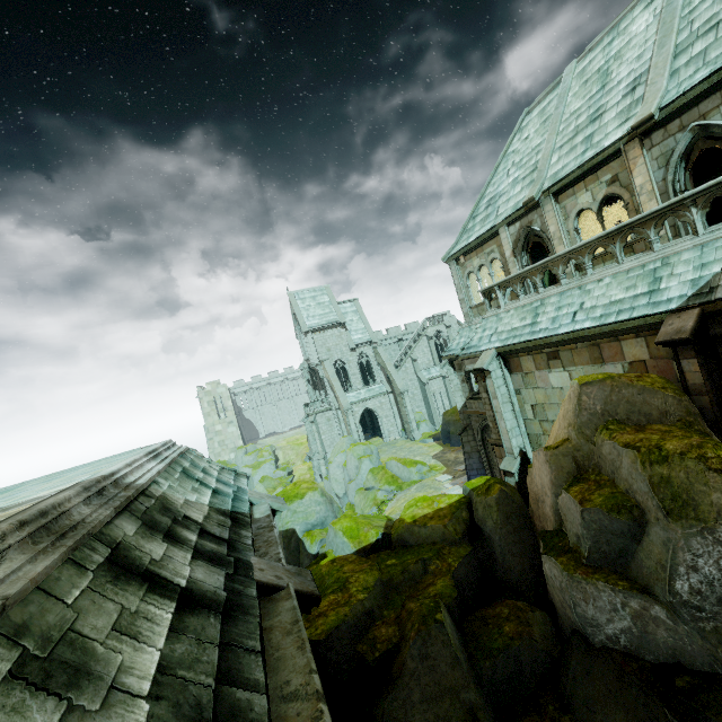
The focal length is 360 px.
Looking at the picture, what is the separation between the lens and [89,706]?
5.90 feet

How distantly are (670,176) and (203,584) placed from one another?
49.6 ft

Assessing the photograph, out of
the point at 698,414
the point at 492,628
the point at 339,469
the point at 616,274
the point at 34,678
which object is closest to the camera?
the point at 34,678

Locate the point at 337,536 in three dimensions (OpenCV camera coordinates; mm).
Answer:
(-769, 5835, 12008)

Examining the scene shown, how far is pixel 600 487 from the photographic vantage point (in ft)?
26.0

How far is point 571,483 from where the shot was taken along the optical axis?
862cm

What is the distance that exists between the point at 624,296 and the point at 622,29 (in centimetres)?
1201

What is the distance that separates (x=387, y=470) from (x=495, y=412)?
1725cm

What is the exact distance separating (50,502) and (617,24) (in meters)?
22.6

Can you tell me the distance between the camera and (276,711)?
261 cm

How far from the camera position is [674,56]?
36.0 ft

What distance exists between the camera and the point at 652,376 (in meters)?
8.67

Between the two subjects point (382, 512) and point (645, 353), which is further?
point (382, 512)

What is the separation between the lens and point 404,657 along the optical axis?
7.52 m

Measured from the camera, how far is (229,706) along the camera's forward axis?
2273mm

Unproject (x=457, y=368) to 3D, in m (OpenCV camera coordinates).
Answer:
(5.81, 0.44, 21.73)

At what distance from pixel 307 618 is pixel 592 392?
8728mm

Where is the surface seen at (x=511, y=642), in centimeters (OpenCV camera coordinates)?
(341, 637, 817)

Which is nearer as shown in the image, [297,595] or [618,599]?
[297,595]

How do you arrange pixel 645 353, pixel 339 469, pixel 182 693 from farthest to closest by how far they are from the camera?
pixel 339 469, pixel 645 353, pixel 182 693

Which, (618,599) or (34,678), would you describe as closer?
(34,678)

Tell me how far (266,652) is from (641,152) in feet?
50.9

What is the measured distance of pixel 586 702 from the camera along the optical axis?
7.16m
